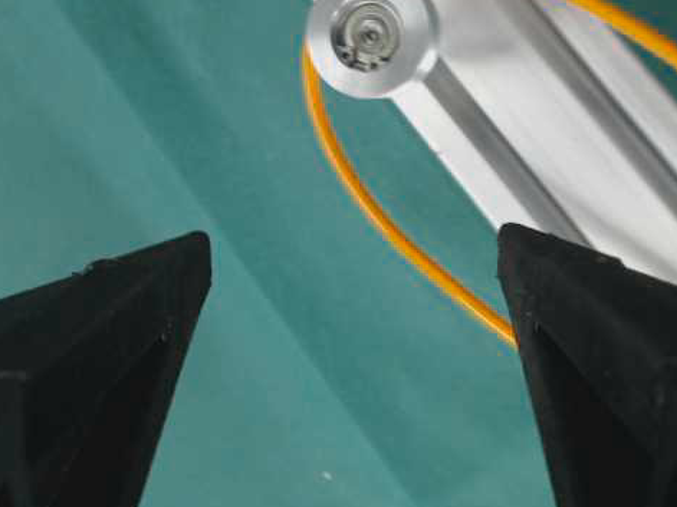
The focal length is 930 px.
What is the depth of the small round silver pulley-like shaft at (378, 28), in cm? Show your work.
Physical size ≈ 3.2 cm
Opposite edges: (312, 59), (430, 5)
Size in the image = √((430 − 312)² + (59 − 5)²) = 130 px
Distance from the camera = focal length × physical size ÷ size in the image = 930 × 3.2 ÷ 130 = 22.9 cm
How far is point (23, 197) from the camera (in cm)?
35.7
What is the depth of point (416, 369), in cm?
31.2
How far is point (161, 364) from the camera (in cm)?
13.0
